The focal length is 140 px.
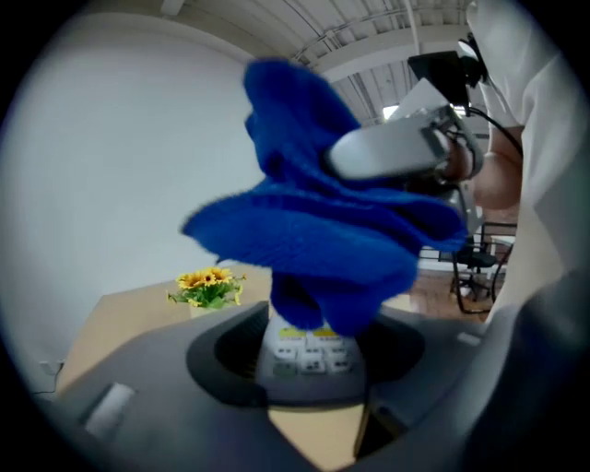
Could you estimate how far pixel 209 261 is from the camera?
2.478ft

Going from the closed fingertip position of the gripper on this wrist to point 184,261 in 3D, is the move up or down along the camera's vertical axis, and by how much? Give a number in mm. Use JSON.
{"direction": "down", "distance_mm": 101}

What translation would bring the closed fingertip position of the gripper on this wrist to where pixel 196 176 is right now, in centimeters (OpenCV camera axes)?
(-60.6, -39.0, 56.0)

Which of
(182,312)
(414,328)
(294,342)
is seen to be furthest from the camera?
(182,312)

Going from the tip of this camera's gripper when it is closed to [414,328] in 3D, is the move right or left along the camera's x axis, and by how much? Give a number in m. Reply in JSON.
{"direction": "right", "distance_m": 0.038}

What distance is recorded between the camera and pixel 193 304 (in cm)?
27.4

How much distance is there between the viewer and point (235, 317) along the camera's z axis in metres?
0.062

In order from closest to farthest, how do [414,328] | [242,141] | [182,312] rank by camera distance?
[414,328] < [182,312] < [242,141]

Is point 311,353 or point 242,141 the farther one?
point 242,141

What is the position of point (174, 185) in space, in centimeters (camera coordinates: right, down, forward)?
(-67.9, -26.4, 58.4)

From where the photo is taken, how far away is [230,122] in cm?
76.6

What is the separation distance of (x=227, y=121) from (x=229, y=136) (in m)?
0.129

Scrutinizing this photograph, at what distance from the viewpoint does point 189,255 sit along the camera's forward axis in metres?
0.666

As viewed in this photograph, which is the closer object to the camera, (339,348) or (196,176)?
(339,348)

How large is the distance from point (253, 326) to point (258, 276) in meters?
0.690

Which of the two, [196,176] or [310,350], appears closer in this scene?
[310,350]

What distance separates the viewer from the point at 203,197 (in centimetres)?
71.3

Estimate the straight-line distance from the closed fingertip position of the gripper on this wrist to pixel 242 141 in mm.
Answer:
1121

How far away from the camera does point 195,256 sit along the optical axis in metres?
0.694

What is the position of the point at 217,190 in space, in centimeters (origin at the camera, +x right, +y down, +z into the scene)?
(-51.0, -27.2, 77.0)

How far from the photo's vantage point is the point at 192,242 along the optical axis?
2.227 ft

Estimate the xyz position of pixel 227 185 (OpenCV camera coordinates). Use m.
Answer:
(-0.466, -0.313, 0.814)

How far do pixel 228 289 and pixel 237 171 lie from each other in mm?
803

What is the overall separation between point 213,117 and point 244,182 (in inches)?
20.04

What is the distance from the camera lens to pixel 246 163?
899 millimetres

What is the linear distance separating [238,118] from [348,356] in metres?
1.275

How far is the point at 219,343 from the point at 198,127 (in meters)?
1.088
